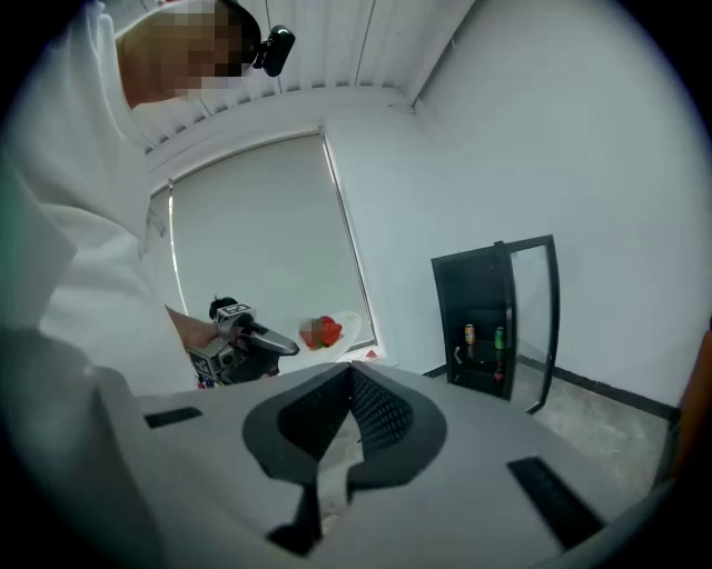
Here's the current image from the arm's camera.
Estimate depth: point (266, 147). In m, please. Looks like 1.233 m.
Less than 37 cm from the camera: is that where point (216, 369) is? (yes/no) Yes
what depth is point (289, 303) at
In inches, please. Point (289, 303) sits about 53.0 in away.
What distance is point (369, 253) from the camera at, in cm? Close to 123.1 cm.
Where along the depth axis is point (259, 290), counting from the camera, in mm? I'd estimate 1309 mm.
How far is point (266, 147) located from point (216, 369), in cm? approx 187.4 cm
